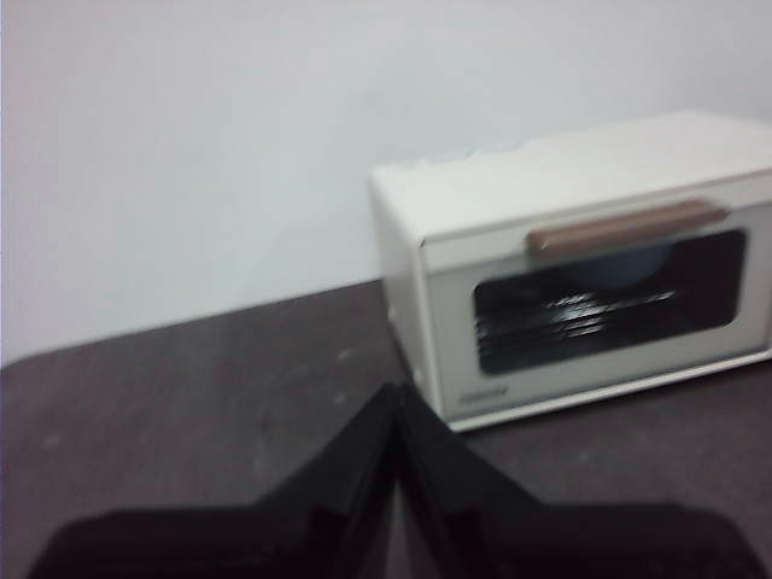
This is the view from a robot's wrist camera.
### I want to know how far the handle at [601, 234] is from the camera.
Roughly 0.362 metres.

